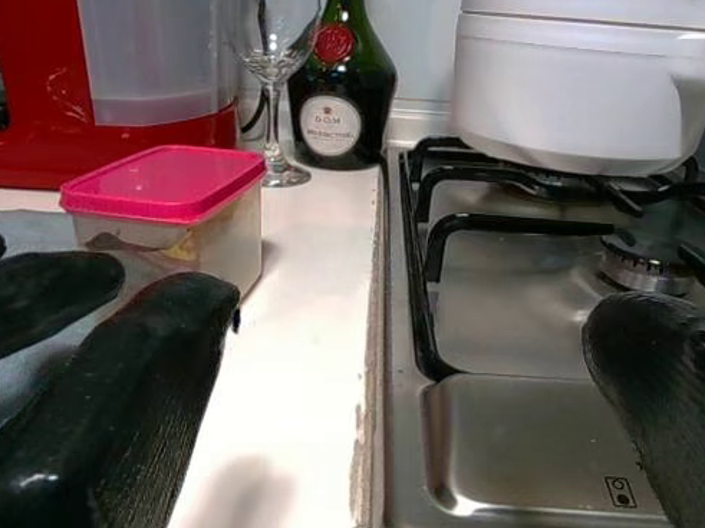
What's the camera depth reading for point <422, 17>?

58.6 centimeters

Estimate how far point <422, 17> lies from point <226, 467> in the physical scene.

51.8 centimeters

Is point <434, 274> in front of point <226, 467>, as seen from the camera? Return a boolean.

false

Can you measure point <521, 494> to point <7, 370>?

18.9 centimeters

